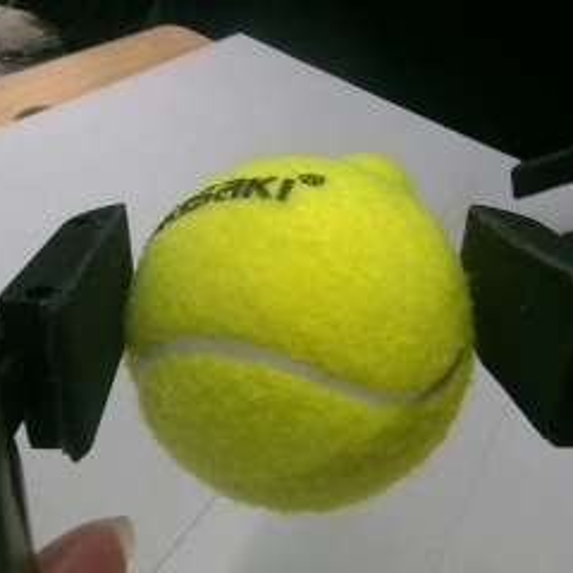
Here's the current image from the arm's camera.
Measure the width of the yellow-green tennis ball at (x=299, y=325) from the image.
Around 6.1 centimetres, I'd say.

